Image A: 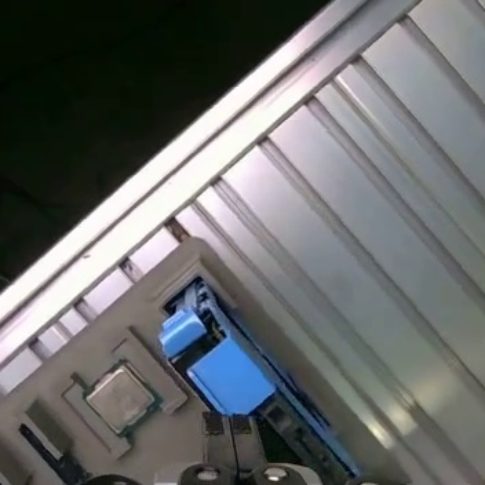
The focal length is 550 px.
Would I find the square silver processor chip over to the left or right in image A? left
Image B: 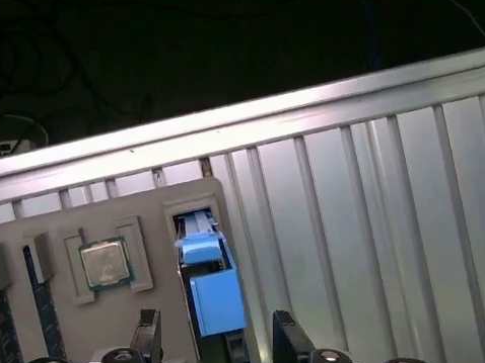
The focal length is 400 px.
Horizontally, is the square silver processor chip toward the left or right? left
